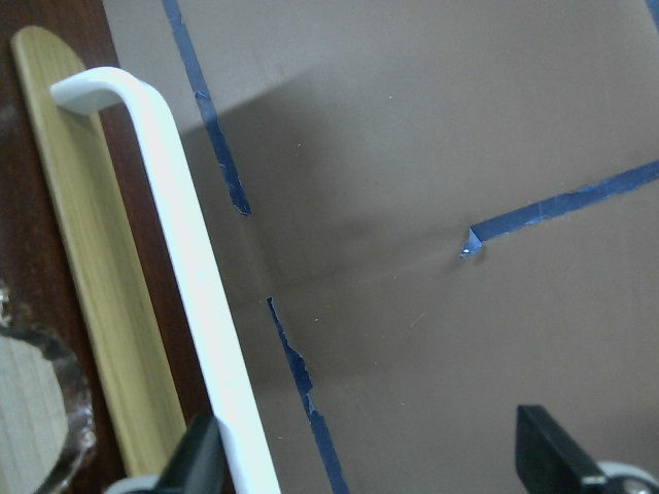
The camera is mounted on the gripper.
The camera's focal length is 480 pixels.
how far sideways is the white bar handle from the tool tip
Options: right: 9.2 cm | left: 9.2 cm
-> left: 9.2 cm
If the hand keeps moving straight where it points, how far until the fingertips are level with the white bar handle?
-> 0.9 cm.
